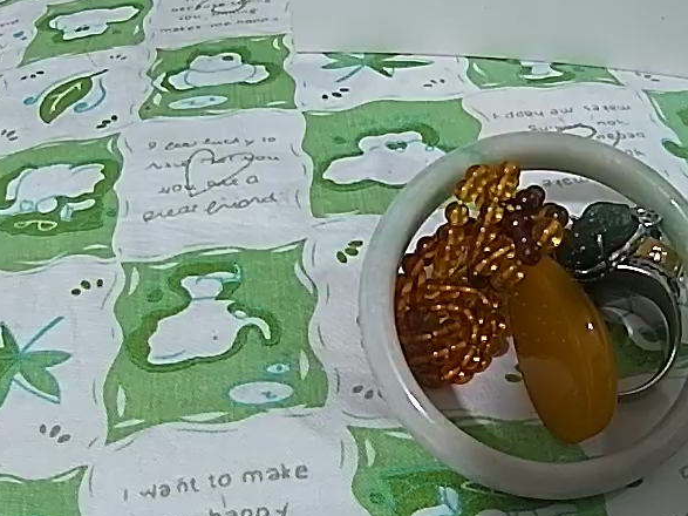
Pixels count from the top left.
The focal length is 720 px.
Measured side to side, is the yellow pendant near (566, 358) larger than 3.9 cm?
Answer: No.
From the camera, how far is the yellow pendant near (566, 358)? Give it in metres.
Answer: 0.12 m.
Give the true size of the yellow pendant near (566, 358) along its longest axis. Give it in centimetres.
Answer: 3 cm.
